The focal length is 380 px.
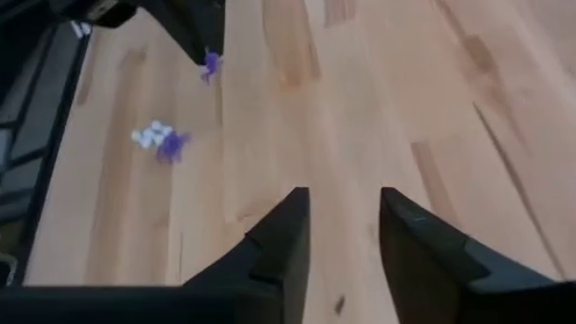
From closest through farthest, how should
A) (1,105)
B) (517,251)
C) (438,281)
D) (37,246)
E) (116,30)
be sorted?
(438,281) → (517,251) → (37,246) → (116,30) → (1,105)

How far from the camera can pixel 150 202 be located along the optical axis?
299mm

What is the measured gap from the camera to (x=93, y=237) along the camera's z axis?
308 millimetres

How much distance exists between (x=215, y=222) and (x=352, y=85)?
13.5 centimetres

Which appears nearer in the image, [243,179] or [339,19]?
[243,179]

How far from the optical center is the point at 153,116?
1.139 ft

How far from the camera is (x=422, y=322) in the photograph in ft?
0.247

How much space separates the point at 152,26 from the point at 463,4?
1.072 feet

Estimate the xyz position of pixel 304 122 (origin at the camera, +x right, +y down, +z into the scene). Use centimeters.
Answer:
(1.2, -2.8, 27.0)

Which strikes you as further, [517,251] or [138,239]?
[138,239]

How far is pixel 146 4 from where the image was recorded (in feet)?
0.858

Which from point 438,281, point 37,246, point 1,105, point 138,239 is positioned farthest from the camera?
point 1,105

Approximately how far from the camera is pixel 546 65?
210mm

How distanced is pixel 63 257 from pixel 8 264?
0.131 feet

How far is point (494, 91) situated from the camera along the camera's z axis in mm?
217

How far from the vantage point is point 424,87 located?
0.240 metres

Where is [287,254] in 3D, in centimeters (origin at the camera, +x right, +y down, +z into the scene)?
(0.0, 1.7, 6.9)

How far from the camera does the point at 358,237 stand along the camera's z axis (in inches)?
8.46

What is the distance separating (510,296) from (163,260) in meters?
0.253

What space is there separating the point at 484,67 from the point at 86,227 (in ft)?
1.046

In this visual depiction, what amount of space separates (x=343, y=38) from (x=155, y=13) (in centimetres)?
13.8

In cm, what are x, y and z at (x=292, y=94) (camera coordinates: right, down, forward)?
(0.4, -5.1, 28.7)

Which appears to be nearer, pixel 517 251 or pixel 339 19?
pixel 517 251
